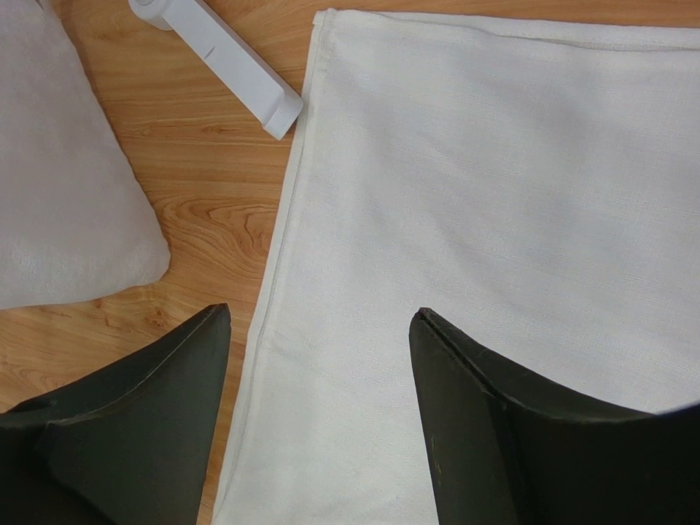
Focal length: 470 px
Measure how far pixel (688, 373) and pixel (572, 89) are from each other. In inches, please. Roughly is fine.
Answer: 6 inches
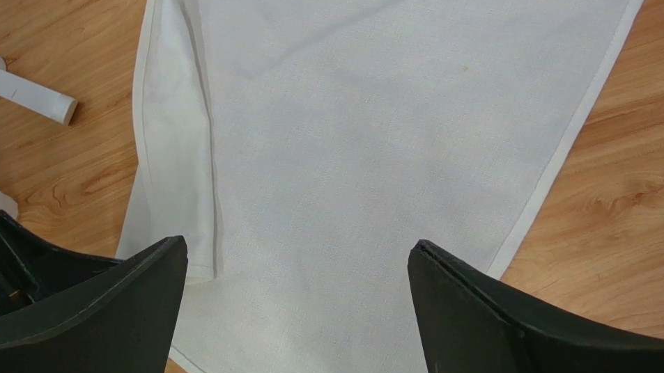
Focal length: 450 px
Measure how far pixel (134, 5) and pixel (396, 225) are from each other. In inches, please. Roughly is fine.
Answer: 15 inches
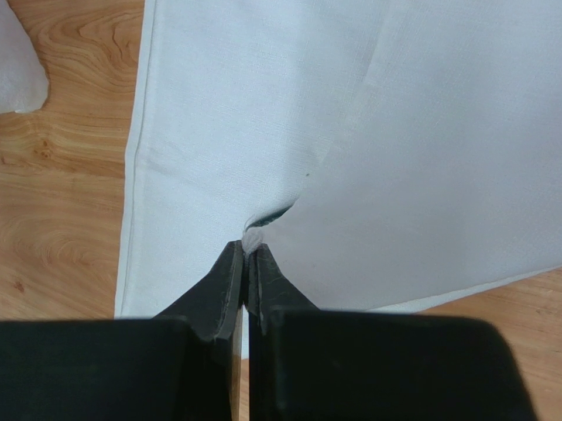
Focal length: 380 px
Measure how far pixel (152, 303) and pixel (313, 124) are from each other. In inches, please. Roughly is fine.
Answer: 8 inches
